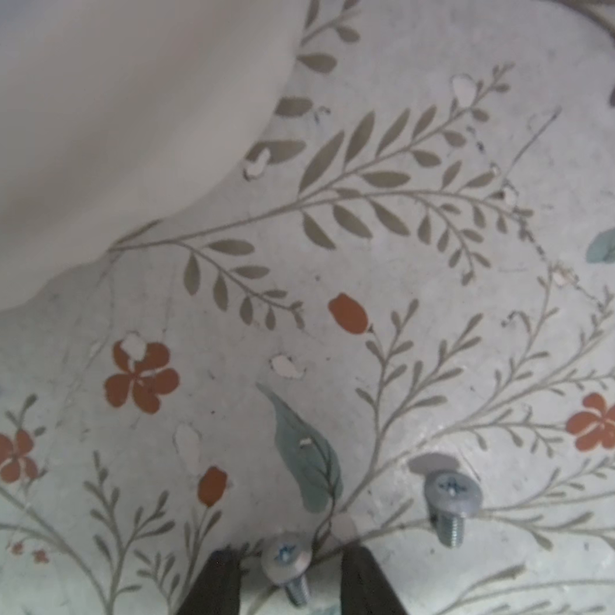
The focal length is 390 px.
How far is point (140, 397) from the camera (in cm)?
8.7
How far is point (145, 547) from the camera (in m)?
0.093
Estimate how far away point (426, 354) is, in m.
0.085
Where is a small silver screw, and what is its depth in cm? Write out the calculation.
Location: (454, 497)
Edge pixels: (448, 471), (463, 535)
Size in the image = √((463 − 448)² + (535 − 471)²) = 66 px
True size ≈ 1.6 cm
Depth = focal length × true size ÷ size in the image = 390 × 1.6 ÷ 66 = 9.5 cm
